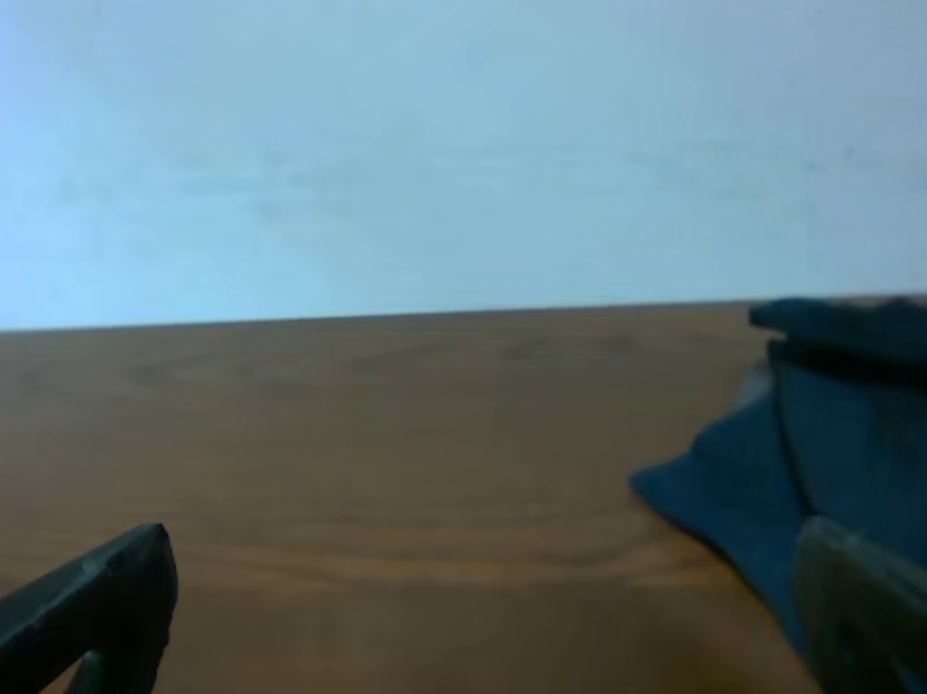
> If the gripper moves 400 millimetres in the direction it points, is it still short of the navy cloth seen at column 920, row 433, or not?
no
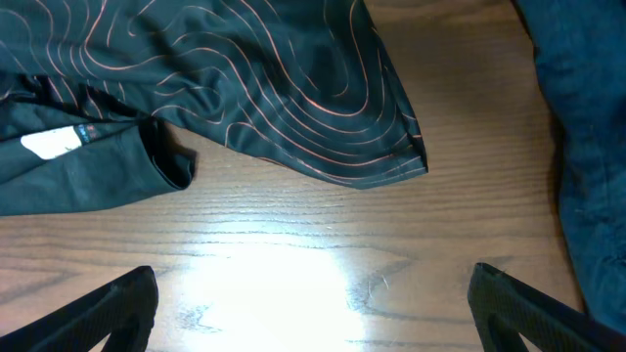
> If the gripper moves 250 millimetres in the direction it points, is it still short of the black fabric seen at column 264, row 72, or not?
no
